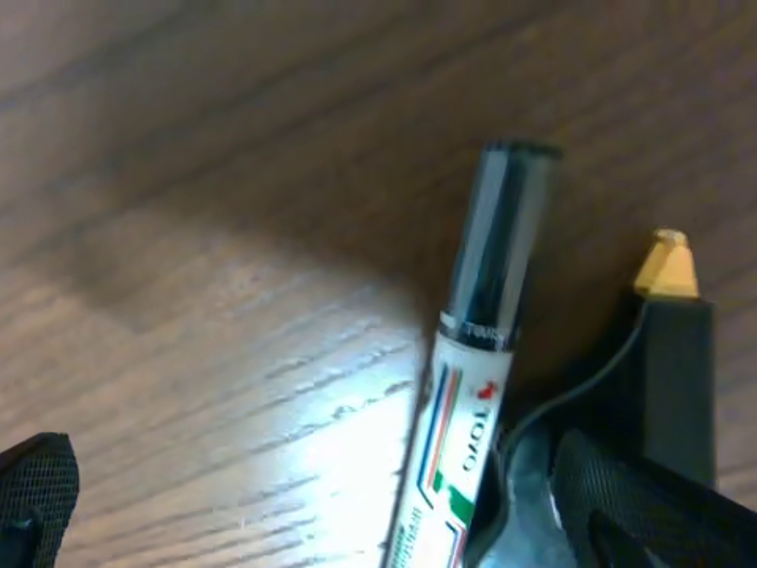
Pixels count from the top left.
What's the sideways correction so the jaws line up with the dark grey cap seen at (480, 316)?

Right: 1.3 in

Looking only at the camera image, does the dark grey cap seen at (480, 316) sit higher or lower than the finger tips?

Higher

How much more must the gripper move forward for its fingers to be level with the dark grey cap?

0.5 in

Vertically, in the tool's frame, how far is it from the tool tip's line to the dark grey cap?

Up: 1.0 in

